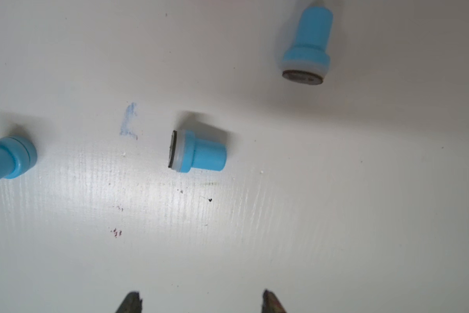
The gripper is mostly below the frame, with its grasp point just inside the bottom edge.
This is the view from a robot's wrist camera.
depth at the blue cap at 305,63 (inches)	5.6
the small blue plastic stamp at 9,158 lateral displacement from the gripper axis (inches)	left 5.0
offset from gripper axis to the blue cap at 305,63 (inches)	right 2.2, up 2.7
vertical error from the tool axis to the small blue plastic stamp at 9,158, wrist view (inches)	up 0.5
